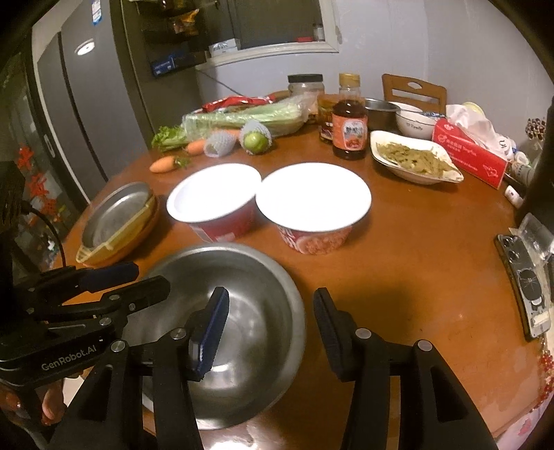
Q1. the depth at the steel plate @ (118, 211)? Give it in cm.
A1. 28.2 cm, roughly.

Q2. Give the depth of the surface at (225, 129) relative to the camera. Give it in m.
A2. The camera is 0.426 m from the surface at (225, 129).

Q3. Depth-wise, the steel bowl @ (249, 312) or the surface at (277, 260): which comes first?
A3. It's the steel bowl @ (249, 312).

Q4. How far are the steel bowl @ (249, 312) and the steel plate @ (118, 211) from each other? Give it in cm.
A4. 27.9 cm or so.

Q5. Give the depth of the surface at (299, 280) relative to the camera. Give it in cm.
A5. I'd estimate 19.5 cm.

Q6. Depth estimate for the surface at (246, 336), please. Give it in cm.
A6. I'd estimate 16.1 cm.

